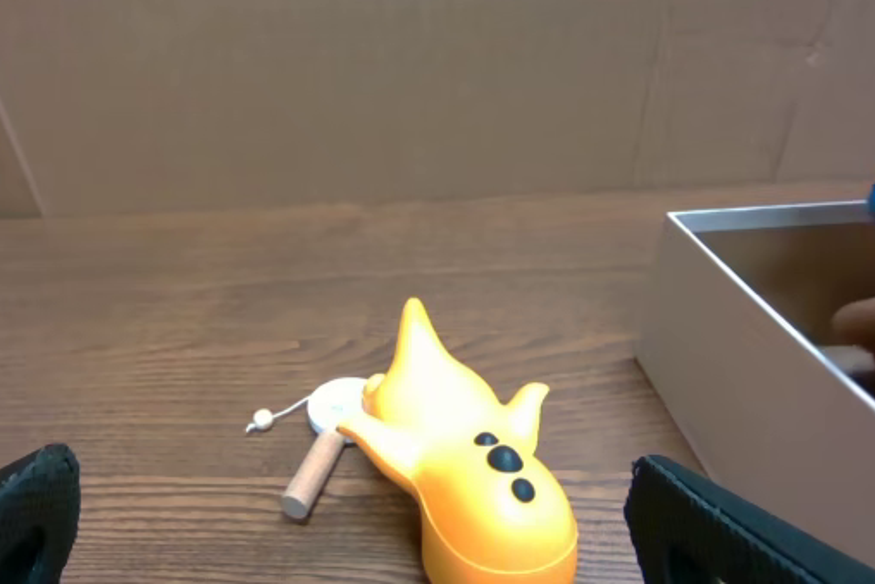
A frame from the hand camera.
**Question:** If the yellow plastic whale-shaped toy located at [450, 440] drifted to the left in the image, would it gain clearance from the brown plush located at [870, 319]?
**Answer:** Yes

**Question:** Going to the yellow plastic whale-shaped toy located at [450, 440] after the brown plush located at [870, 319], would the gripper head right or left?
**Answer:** Left

